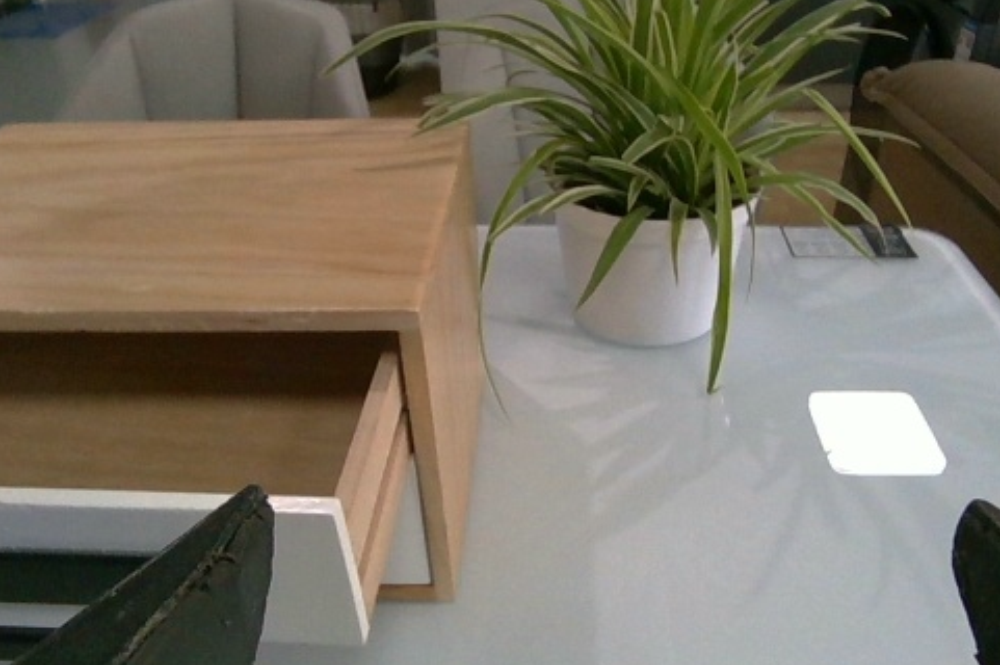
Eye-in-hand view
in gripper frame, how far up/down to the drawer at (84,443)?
Move the gripper 19.2cm down.
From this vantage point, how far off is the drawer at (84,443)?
About 42.8cm from the camera.
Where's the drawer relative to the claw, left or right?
Easy: left.
